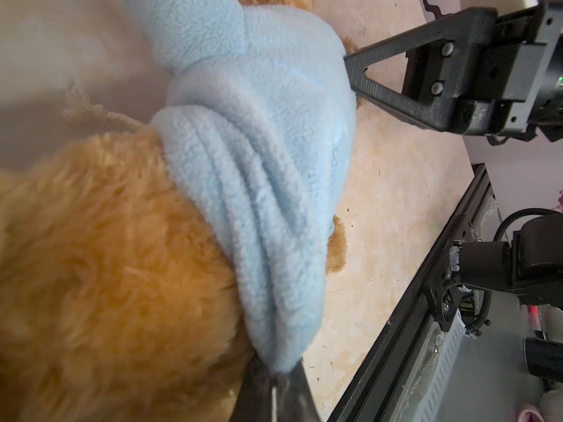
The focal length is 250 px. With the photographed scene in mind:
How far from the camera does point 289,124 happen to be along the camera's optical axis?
8.4 centimetres

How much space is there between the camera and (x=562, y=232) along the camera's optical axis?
0.288 meters

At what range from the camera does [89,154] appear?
5.9cm

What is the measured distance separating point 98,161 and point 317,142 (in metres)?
0.063

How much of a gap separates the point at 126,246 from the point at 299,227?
0.043 metres

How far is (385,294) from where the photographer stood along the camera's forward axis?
286 mm

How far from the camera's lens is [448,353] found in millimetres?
350

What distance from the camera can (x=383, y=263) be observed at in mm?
292

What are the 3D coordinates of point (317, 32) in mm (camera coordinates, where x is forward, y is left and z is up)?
(126, -18, 85)

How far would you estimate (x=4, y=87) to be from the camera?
112mm

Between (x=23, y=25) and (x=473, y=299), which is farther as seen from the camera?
(x=473, y=299)

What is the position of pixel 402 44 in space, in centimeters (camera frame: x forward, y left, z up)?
(15.8, -7.5, 9.7)

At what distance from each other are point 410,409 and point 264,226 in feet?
1.040

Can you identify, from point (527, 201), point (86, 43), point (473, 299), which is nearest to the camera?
point (86, 43)

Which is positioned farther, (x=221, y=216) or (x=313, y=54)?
(x=313, y=54)

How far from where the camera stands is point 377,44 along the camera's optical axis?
0.529 feet

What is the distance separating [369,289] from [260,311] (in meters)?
0.225
